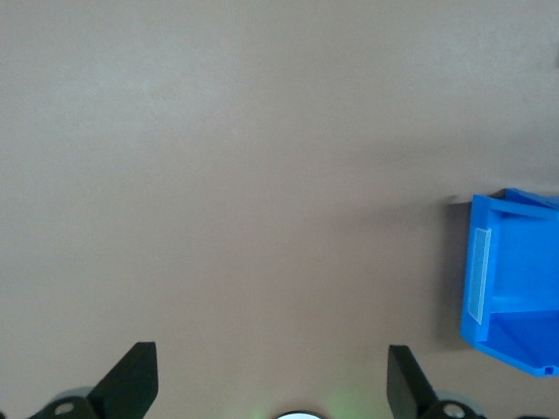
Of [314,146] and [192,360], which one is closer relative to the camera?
[314,146]

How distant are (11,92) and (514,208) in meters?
0.72

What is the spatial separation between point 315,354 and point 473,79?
50.7cm

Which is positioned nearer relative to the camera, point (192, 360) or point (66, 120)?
point (66, 120)

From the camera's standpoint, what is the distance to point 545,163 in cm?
58.7

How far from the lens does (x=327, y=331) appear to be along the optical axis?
0.66 metres

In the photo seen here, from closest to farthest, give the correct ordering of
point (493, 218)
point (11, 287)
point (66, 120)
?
point (493, 218), point (66, 120), point (11, 287)

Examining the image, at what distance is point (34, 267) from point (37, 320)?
0.10m

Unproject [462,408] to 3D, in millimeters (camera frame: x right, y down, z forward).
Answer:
(49, 54, 101)

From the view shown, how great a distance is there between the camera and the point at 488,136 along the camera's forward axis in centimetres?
58.1

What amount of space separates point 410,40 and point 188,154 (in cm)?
36.2

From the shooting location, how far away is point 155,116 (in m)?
0.59

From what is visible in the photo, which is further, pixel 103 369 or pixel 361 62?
pixel 103 369

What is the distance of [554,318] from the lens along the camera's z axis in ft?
2.06

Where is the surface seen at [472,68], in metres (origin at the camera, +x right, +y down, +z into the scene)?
(0.281, -0.206, 0.561)

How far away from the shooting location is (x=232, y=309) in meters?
0.66

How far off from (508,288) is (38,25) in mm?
820

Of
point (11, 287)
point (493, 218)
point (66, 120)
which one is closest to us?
point (493, 218)

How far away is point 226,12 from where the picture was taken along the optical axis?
0.55m

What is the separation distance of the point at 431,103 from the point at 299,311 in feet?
1.27

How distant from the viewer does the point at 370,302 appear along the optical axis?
2.123 ft

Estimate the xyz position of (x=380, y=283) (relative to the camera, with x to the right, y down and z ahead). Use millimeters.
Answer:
(167, 123, 639)

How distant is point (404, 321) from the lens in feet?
2.14
